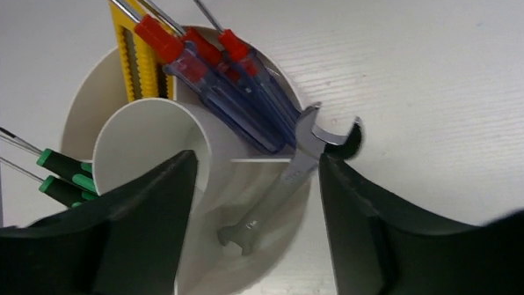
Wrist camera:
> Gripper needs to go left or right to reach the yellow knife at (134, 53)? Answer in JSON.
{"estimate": "left"}
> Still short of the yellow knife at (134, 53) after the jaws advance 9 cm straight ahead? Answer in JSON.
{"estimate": false}
